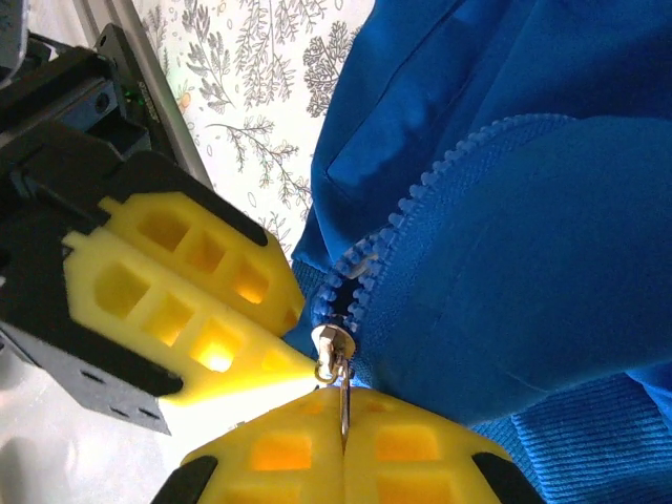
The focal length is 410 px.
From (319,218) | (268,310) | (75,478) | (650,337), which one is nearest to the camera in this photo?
(650,337)

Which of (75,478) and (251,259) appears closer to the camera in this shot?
(251,259)

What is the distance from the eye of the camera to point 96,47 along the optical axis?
1.173ft

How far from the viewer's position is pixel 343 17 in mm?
219

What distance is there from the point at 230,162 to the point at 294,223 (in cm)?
7.0

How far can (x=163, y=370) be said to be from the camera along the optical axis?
85 mm

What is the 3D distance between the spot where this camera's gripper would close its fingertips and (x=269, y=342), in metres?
0.02

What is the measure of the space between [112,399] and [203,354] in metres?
0.02

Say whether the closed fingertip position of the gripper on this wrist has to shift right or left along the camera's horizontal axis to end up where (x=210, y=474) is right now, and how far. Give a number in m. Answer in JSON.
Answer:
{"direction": "left", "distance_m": 0.020}

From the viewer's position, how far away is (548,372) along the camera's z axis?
0.08m

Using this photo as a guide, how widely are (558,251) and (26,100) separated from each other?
0.13 meters

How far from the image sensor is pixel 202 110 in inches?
11.15

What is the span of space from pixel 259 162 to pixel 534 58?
0.531 ft

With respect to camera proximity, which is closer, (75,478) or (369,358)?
(369,358)

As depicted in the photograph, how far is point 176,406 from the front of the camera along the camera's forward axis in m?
0.08

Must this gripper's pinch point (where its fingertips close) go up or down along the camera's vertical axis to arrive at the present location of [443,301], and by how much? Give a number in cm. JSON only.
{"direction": "up", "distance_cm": 2.6}

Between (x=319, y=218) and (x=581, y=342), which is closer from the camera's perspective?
(x=581, y=342)

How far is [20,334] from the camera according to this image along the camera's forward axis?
77 millimetres

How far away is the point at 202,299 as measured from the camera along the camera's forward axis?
94 mm

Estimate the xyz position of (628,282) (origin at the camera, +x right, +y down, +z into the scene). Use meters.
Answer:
(0.054, 0.006, 0.076)

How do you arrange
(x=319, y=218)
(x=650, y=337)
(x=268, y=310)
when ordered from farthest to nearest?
(x=319, y=218) > (x=268, y=310) > (x=650, y=337)

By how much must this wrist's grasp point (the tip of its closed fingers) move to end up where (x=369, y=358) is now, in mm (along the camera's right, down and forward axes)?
(5, -13, -7)

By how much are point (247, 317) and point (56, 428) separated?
0.41m

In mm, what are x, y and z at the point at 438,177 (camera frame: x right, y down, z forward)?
(20, -15, 84)

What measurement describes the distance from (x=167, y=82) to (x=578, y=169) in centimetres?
31.6

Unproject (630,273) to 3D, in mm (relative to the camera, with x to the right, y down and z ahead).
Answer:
(54, 4, 76)

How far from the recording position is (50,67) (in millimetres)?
109
